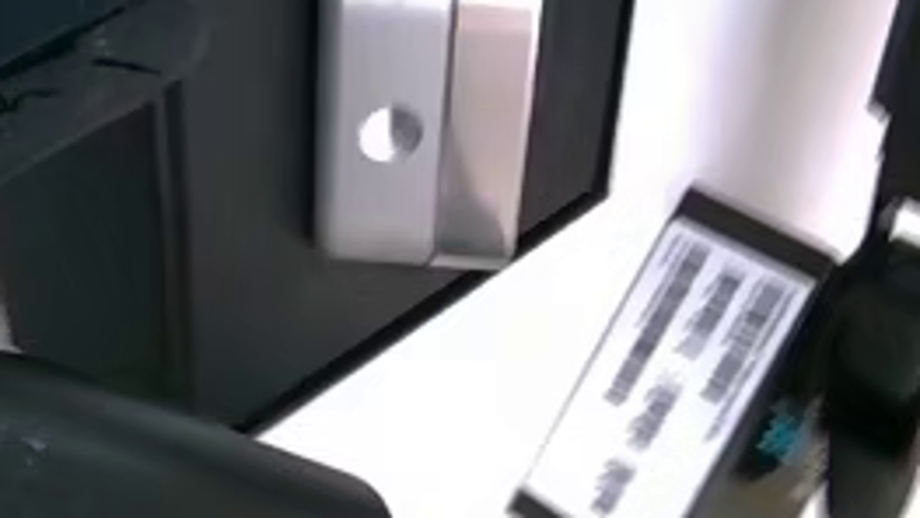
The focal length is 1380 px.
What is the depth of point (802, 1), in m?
0.339
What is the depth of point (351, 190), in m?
0.159
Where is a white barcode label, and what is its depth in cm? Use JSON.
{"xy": [711, 309], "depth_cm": 32.2}
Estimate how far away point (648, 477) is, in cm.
31.8
